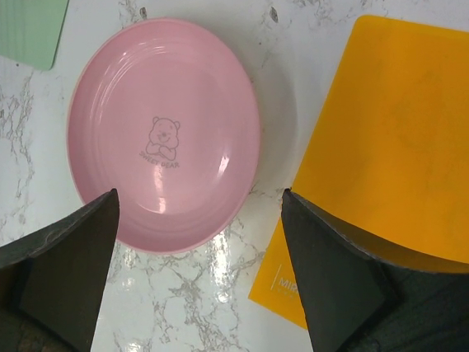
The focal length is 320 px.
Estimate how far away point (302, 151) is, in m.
0.258
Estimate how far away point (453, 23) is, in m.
0.215
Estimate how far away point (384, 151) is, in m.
0.233
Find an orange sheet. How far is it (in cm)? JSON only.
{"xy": [403, 121], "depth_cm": 22.7}
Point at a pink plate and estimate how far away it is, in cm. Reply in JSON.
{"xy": [165, 133], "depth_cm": 30.5}
